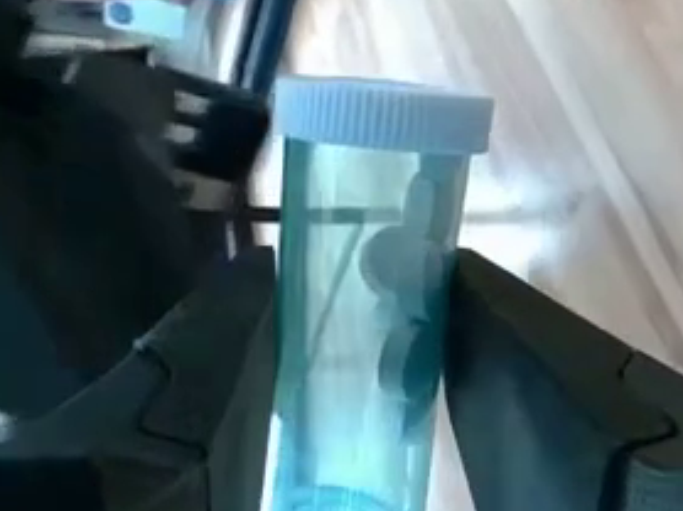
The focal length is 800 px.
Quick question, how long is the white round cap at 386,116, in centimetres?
2.5 centimetres
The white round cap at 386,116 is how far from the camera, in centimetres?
8.7 centimetres
